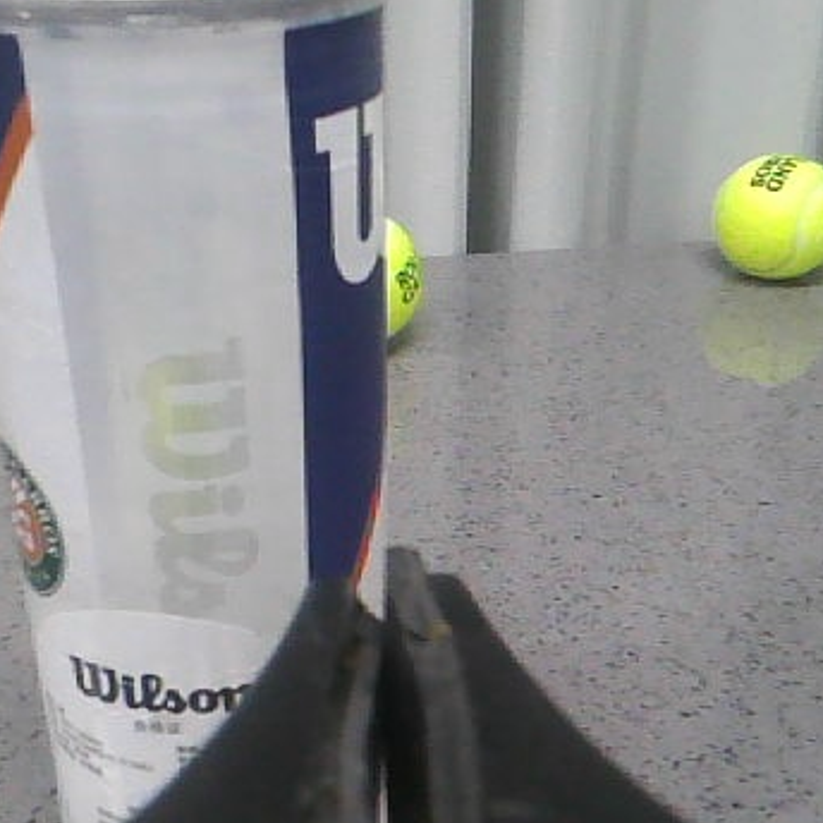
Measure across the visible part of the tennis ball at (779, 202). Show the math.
True span ≈ 6.3 cm
Endpoints: (779, 156), (779, 278)
Span in the image = 278 − 156 = 122 px
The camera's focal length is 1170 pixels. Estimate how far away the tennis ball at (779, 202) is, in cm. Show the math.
Distance = focal length × true span ÷ span in the image = 1170 × 6.3 ÷ 122 = 60.4 cm
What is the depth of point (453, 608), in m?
0.107
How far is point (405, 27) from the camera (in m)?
0.629
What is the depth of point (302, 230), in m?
0.185
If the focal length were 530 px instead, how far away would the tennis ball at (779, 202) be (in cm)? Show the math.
Distance = focal length × true span ÷ span in the image = 530 × 6.3 ÷ 122 = 27.4 cm
